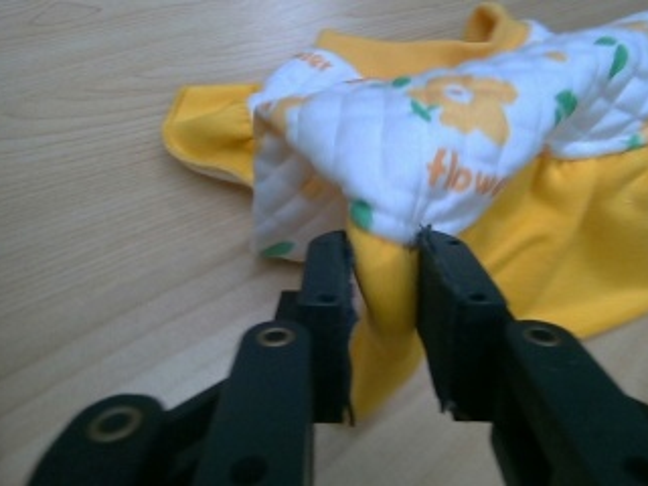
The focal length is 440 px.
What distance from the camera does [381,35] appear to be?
241 millimetres

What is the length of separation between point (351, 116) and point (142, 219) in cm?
10.4

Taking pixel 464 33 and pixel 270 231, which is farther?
pixel 464 33

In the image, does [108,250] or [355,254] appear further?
[108,250]

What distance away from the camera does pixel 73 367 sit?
5.55 inches

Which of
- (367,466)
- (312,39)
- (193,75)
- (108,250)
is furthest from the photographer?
(312,39)

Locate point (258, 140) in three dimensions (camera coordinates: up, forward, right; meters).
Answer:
(0.029, 0.124, -0.018)

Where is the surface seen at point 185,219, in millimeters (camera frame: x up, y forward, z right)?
(9, 171, -53)

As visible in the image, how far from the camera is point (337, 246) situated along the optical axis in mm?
95

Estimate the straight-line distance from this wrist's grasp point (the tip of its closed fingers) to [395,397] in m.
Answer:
0.059

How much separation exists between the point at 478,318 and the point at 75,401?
0.126 metres

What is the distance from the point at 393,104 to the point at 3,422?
143 mm

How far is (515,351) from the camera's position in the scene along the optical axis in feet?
0.213

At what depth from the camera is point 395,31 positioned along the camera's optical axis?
9.62 inches

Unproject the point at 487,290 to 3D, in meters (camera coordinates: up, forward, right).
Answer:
(-0.008, 0.075, 0.028)

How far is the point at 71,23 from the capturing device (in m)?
0.213

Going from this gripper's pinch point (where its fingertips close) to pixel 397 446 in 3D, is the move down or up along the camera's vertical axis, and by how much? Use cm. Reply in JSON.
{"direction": "down", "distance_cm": 5.9}

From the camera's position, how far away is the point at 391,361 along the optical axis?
0.105 metres

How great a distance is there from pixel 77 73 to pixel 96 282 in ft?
0.339

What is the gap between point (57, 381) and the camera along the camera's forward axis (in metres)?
0.139

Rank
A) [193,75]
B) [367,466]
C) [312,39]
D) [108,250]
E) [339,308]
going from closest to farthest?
[339,308], [367,466], [108,250], [193,75], [312,39]

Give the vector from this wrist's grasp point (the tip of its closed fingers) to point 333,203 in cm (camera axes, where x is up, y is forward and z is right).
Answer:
(1.8, 0.7, -1.1)

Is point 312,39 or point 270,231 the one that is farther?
point 312,39

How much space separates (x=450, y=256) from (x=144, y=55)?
18.8 cm

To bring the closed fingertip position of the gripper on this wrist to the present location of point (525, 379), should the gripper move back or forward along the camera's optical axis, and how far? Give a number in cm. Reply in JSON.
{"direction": "back", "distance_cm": 5.2}

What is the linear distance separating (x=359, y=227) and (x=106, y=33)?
0.187m

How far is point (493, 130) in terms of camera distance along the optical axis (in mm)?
99
